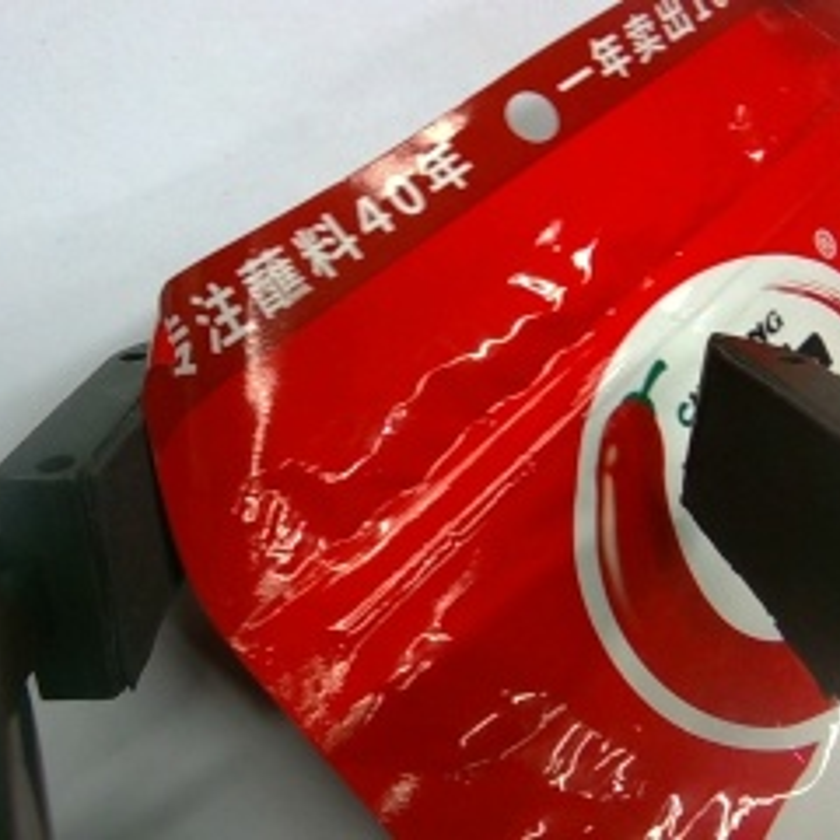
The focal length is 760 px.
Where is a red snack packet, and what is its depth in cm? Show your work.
Pixel: (425, 400)
Endpoints: (416, 138), (820, 765)
Size in the image = sqrt((820 - 416)^2 + (765 - 138)^2) = 746 px
True size ≈ 10.1 cm
Distance = focal length * true size / size in the image = 760 * 10.1 / 746 = 10.3 cm
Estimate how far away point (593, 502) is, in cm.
10.1
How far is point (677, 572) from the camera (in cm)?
10.3
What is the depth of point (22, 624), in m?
0.071
